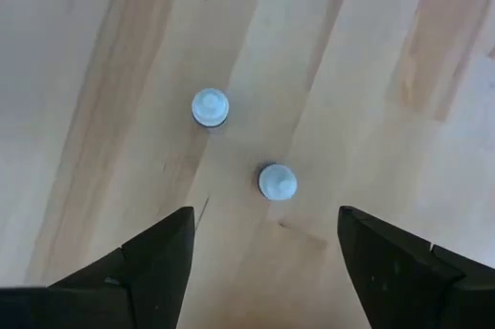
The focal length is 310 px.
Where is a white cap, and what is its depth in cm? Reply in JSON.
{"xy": [210, 103], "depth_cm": 13.6}
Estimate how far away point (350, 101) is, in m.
0.185
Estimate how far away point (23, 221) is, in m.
0.174
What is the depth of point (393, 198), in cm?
19.0
